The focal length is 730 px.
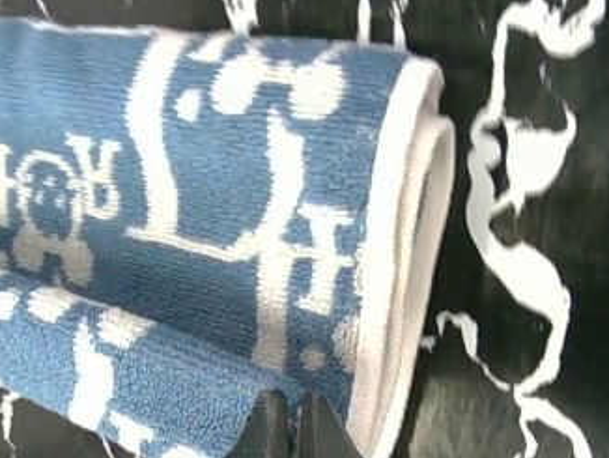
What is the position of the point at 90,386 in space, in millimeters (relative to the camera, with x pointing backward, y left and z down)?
(-166, 49, 36)

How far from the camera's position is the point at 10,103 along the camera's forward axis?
20.8 cm

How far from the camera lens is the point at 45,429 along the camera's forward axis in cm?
25.6

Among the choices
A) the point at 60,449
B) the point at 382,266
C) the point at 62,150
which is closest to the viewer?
the point at 382,266

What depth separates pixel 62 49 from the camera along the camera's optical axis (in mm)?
203

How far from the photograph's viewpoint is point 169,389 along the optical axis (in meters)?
0.16

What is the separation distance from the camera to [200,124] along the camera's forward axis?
0.18 m

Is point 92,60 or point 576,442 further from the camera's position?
point 92,60

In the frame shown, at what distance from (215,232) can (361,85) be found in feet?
0.17

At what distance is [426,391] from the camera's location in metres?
0.18

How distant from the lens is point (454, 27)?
6.81 inches

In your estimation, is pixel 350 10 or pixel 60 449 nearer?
pixel 350 10

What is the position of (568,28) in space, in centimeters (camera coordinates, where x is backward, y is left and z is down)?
(-16.1, -5.6, -4.2)

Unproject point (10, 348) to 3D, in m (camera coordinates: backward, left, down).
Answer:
(-0.177, 0.072, 0.029)

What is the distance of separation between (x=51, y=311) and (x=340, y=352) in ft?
0.23

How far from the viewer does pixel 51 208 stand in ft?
0.69

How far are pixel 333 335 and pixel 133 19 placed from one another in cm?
11.2

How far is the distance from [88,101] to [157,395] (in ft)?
0.27

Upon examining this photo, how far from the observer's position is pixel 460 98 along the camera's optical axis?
174 mm

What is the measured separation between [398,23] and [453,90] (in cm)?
2.1

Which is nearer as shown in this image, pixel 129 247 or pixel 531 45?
pixel 531 45

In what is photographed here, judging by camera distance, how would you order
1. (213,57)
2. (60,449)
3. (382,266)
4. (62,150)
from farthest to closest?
(60,449), (62,150), (213,57), (382,266)
